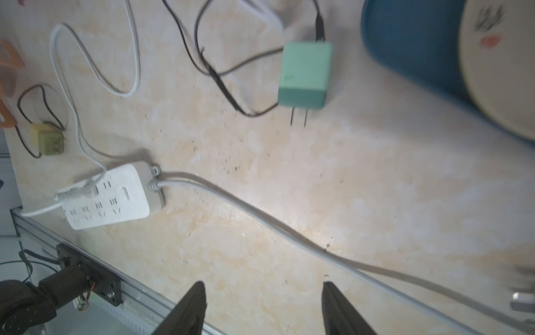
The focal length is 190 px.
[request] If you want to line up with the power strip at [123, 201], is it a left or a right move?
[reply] left
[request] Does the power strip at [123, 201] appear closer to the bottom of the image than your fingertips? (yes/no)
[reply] no
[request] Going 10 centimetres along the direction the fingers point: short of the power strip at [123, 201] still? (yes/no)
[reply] yes
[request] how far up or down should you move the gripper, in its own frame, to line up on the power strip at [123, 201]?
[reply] 7.5 centimetres down
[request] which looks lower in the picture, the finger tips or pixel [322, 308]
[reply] pixel [322, 308]
